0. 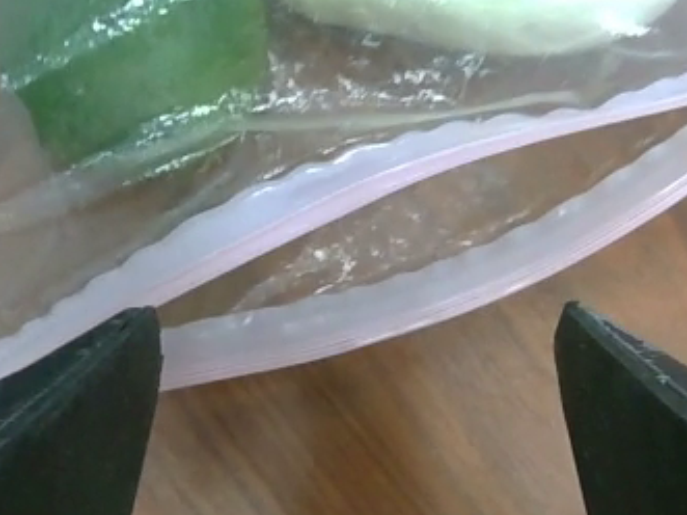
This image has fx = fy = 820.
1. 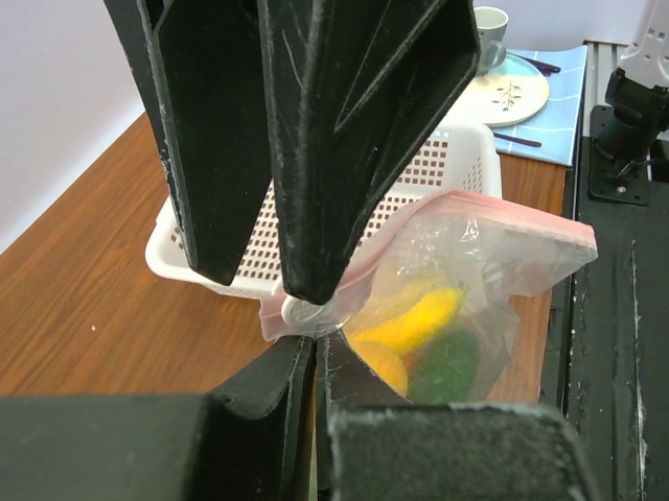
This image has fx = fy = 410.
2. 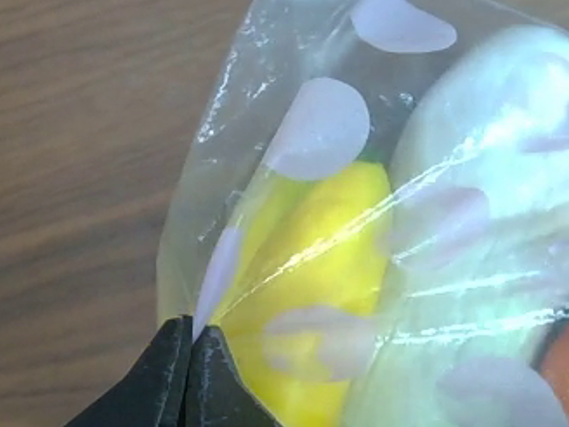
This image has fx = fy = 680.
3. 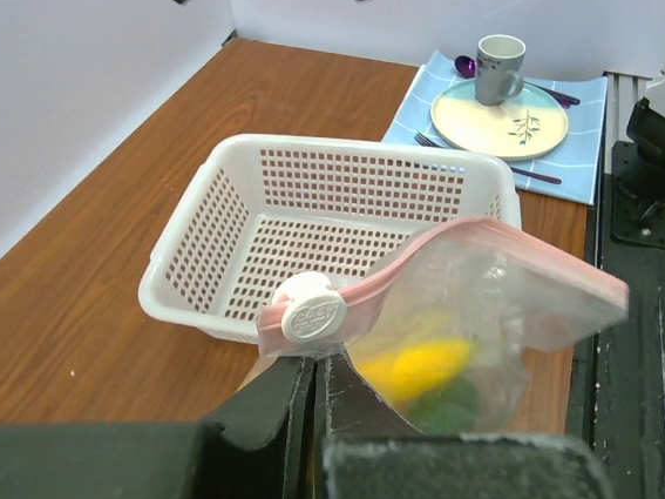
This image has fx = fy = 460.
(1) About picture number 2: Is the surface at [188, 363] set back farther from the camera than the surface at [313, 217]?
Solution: Nope
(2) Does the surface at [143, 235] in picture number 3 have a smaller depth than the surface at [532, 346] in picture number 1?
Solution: Nope
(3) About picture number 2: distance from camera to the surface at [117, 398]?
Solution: Approx. 97 millimetres
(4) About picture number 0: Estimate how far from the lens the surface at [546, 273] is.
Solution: Approx. 245 millimetres
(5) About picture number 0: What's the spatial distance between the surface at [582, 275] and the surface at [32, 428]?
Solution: Approx. 188 millimetres
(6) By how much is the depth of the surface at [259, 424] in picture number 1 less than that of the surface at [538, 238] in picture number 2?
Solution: 108 millimetres
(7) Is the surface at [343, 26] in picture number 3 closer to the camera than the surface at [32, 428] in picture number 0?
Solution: Nope
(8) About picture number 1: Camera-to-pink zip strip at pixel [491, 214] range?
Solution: Approx. 209 millimetres
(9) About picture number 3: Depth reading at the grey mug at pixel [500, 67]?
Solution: Approx. 677 millimetres
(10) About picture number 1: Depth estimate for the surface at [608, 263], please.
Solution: Approx. 478 millimetres
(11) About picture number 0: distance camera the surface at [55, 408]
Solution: Approx. 101 millimetres
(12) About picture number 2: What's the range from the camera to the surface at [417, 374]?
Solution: Approx. 147 millimetres
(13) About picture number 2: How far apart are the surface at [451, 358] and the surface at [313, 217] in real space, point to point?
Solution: Approx. 42 millimetres
